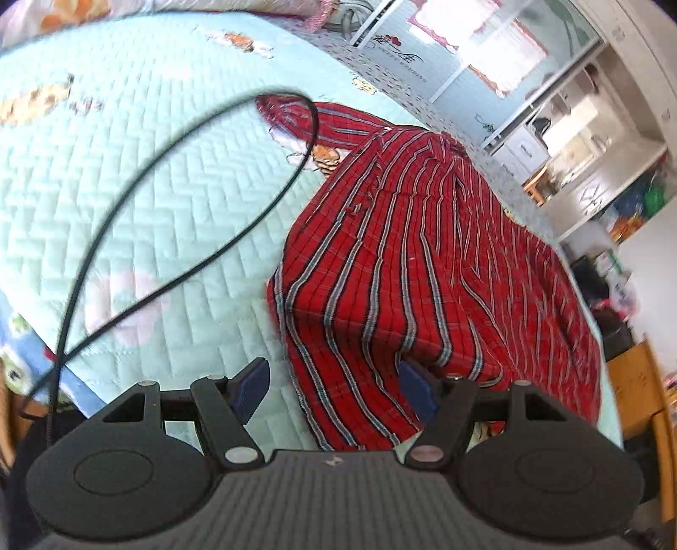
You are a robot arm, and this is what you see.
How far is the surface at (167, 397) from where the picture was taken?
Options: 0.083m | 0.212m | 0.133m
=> 0.083m
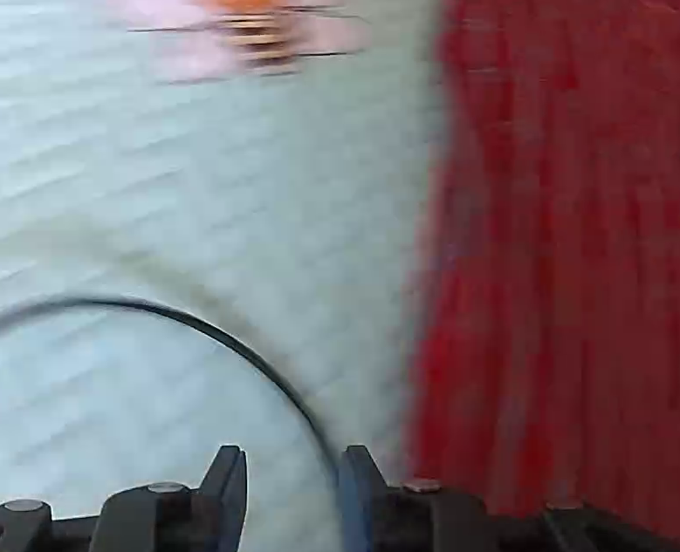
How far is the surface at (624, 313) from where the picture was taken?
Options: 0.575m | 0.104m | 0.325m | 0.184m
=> 0.325m
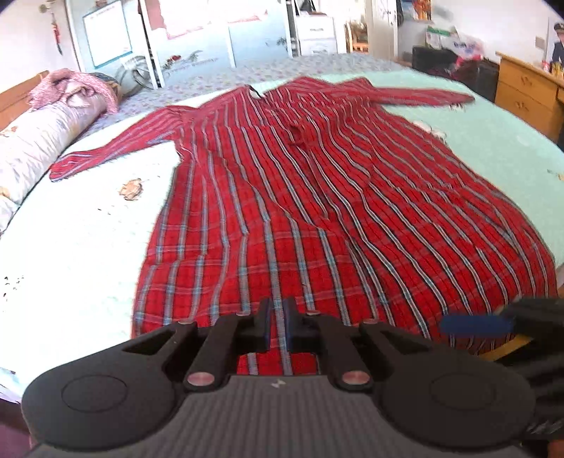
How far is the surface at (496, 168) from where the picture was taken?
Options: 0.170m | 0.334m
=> 0.334m
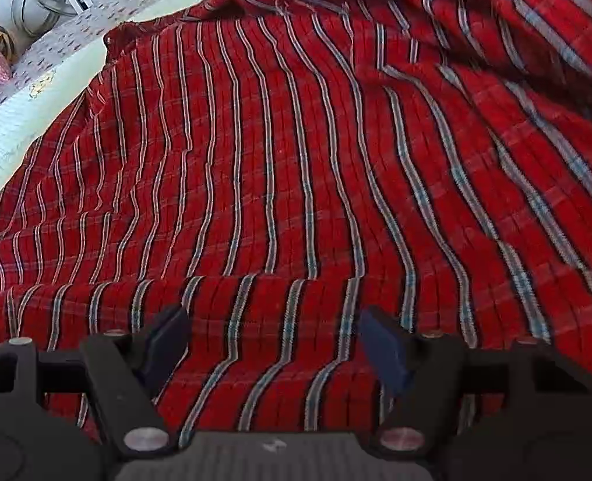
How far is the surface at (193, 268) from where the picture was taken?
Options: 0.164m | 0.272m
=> 0.272m
